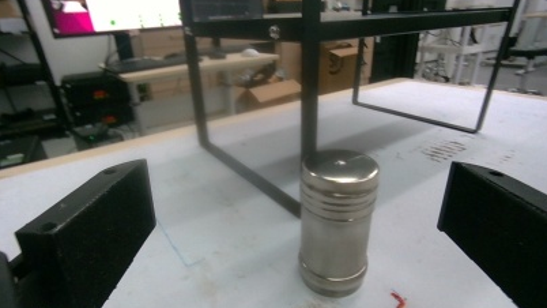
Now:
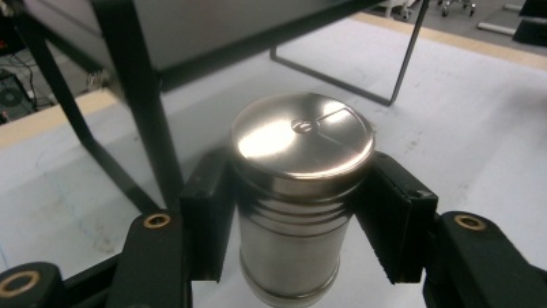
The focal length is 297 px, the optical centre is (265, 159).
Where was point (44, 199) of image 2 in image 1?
[174, 173]
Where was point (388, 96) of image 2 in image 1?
[472, 127]
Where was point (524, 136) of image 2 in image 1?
out of view
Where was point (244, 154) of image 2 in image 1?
moved
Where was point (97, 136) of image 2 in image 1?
[213, 141]
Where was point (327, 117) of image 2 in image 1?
moved
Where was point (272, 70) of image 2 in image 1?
[356, 110]
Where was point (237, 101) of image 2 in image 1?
[327, 126]
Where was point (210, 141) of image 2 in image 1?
hidden
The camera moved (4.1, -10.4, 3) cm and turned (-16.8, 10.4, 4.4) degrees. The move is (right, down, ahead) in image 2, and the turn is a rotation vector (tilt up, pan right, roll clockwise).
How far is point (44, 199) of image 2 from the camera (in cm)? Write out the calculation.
In image 1: (174, 173)
Lens distortion: small
With the camera's turn undone = (174, 173) rotated by (16.8, -10.4, -4.4) degrees = (105, 92)
Disparity in y = 92 - 199 = -107 px
Pixels from centre = 92 - 159 = -67 px
Depth = (focal length × move down - pixels from centre × move ahead) / disparity = (297 × (-10.4) - (-67) × 3) / (-107) = (-3088.8 - (-201)) / (-107) = -2887.8 / (-107) = 27.0 cm
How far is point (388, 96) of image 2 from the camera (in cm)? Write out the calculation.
In image 1: (472, 127)
Lens distortion: small
With the camera's turn undone = (472, 127) rotated by (16.8, -10.4, -4.4) degrees = (407, 28)
Disparity in y = 28 - 96 = -68 px
Pixels from centre = 28 - 159 = -131 px
Depth = (focal length × move down - pixels from centre × move ahead) / disparity = (297 × (-10.4) - (-131) × 3) / (-68) = (-3088.8 - (-393)) / (-68) = -2695.8 / (-68) = 39.6 cm
